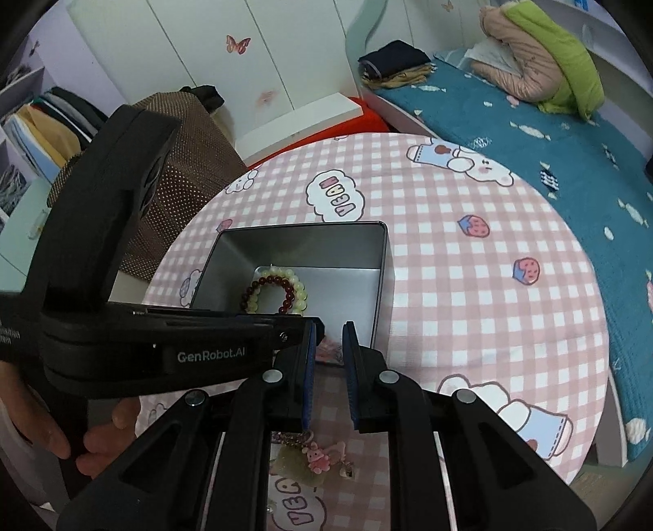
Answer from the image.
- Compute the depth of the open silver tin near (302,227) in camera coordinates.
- 18.1 cm
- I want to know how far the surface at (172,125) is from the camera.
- 7.1 cm
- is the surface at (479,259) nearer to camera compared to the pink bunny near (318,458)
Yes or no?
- No
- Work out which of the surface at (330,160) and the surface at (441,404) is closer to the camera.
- The surface at (441,404)
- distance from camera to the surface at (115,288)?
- 67.1 cm
